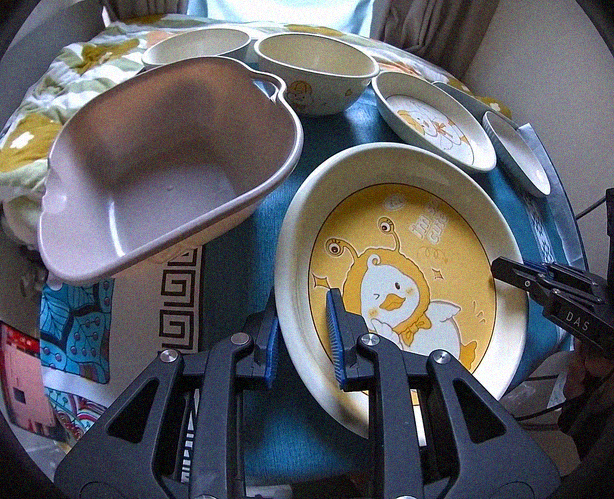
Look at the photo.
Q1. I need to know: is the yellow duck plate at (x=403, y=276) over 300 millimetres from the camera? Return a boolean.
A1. false

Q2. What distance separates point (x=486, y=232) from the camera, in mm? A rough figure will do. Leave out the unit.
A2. 149

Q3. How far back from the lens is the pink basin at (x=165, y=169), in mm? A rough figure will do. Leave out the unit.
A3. 138

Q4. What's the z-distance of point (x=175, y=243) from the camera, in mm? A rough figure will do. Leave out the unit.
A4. 65

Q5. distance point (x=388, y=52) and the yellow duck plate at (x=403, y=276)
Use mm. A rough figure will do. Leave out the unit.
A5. 982

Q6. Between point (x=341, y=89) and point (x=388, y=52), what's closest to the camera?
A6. point (x=341, y=89)

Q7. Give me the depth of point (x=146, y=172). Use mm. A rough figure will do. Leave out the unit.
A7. 134

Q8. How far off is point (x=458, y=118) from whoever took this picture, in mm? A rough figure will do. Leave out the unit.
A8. 234

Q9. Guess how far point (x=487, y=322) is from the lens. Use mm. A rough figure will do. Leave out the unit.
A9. 124

